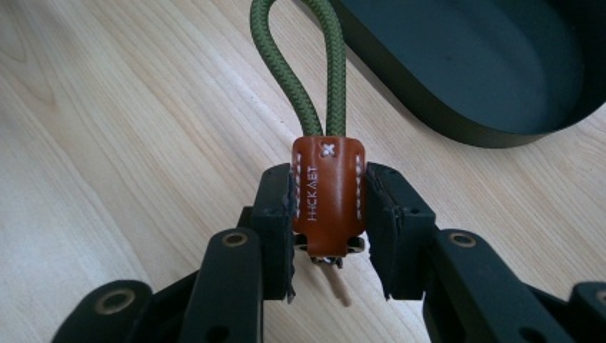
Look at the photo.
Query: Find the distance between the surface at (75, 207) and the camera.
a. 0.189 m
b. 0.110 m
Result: a
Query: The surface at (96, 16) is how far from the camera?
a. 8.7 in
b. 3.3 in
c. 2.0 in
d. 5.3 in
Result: a
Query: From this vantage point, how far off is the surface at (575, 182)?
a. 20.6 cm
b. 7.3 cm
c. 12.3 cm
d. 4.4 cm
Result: a
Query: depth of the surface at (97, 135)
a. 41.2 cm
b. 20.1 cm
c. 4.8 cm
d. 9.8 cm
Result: b
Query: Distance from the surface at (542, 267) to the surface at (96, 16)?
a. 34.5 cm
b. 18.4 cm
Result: a
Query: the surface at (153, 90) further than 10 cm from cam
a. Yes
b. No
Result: a
